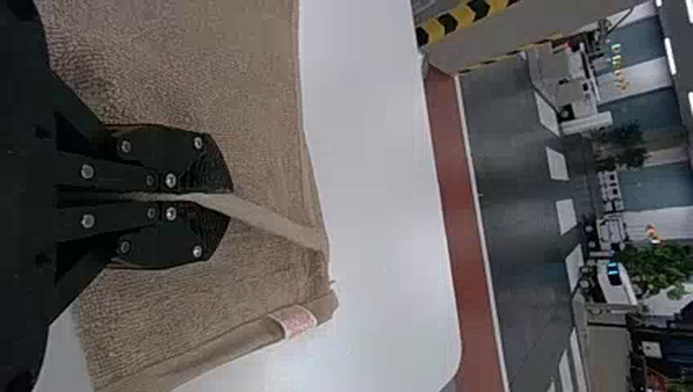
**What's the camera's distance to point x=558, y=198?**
607.6 cm

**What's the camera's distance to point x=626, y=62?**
1128.4 cm

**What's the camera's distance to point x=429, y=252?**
45.6 cm

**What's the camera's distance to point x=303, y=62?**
34.3 cm

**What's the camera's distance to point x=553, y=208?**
562.8 cm

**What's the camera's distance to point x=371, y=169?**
39.6 cm

